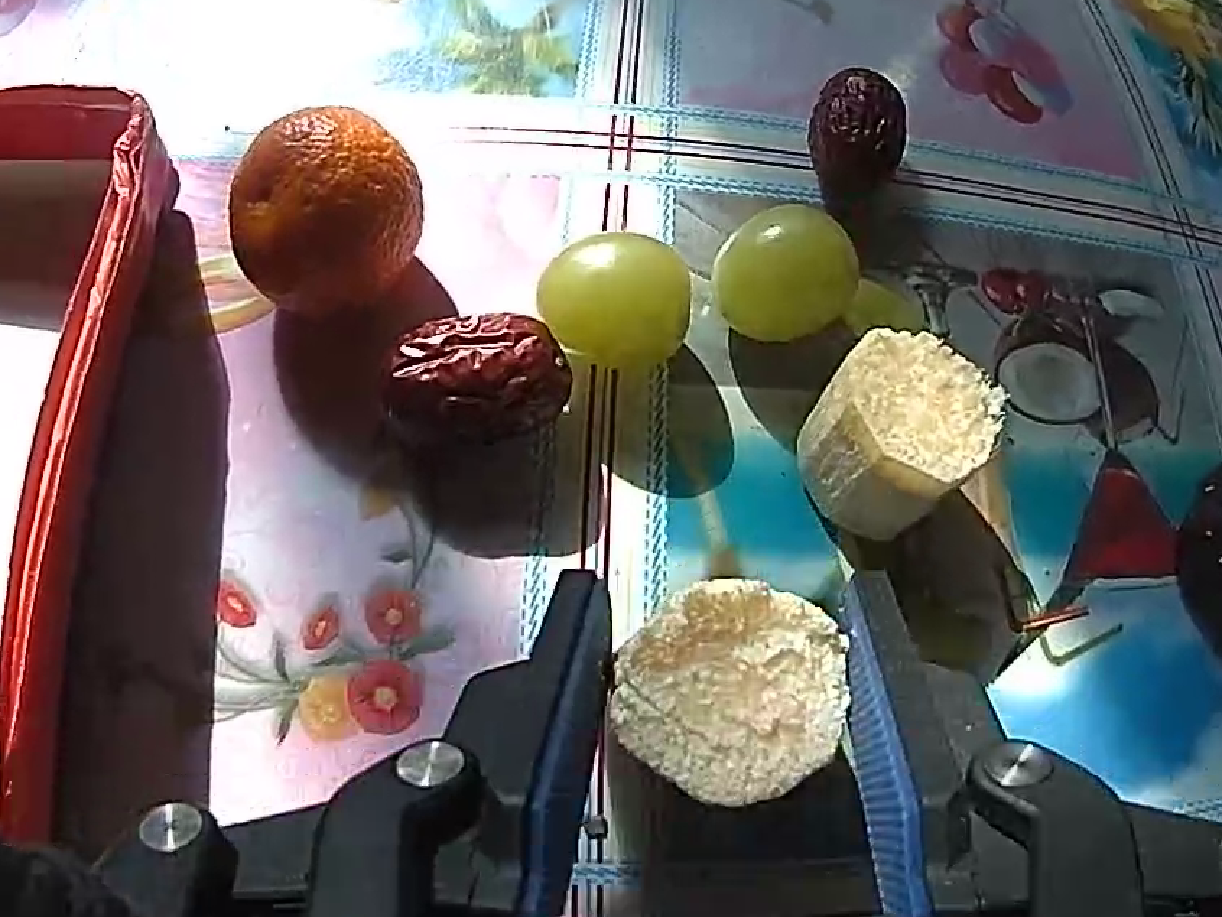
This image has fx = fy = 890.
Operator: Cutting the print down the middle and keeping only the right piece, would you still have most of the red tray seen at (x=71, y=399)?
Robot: no
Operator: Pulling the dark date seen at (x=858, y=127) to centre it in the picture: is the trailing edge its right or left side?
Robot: right
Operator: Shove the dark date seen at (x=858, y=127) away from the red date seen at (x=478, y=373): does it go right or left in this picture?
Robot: right
